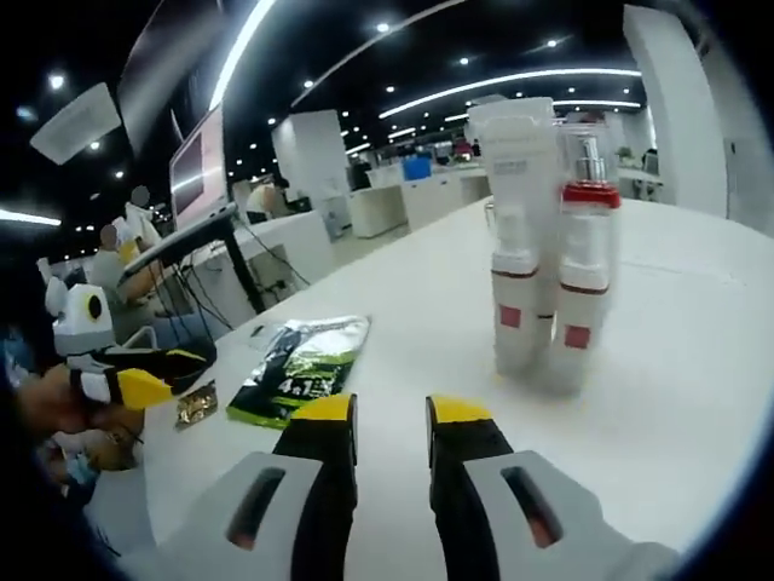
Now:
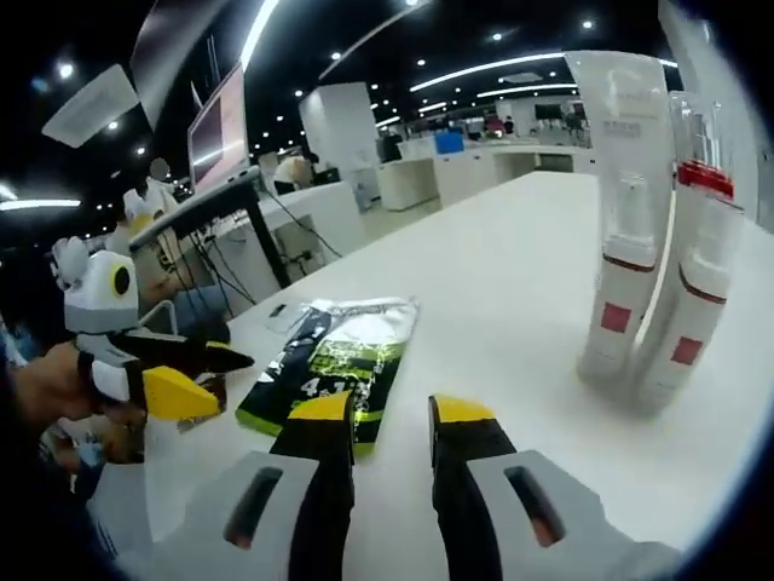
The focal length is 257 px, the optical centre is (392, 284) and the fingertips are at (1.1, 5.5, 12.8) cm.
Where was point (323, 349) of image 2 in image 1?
[294, 358]
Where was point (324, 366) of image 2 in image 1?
[296, 370]
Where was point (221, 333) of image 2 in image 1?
[198, 349]
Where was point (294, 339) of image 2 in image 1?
[272, 352]
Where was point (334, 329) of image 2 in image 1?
[303, 343]
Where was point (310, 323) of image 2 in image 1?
[284, 340]
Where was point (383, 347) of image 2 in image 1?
[341, 354]
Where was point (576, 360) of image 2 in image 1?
[497, 356]
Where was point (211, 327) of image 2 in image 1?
[189, 347]
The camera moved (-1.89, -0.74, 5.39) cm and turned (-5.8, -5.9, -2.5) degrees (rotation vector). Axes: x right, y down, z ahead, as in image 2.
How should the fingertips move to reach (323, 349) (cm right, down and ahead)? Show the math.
Same point in image 1: (294, 358)
Lens distortion: too large to triangulate
Depth ≈ 20.6 cm
Right of the camera ≈ -5.8 cm
Down from the camera ≈ 5.4 cm
From the fingertips = (right, down, depth) − fingertips = (-5.8, 5.4, 20.6) − (1.1, 5.5, 12.8) = (-6.9, -0.1, 7.8) cm
If I closed now, would that point be between the fingertips? no
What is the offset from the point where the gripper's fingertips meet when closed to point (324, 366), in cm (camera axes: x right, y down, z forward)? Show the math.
Same point in image 1: (296, 370)
Lens distortion: too large to triangulate
Depth ≈ 18.6 cm
Right of the camera ≈ -5.2 cm
Down from the camera ≈ 6.3 cm
From the fingertips = (right, down, depth) − fingertips = (-5.2, 6.3, 18.6) − (1.1, 5.5, 12.8) = (-6.3, 0.8, 5.8) cm
If I closed now, would that point be between the fingertips? no
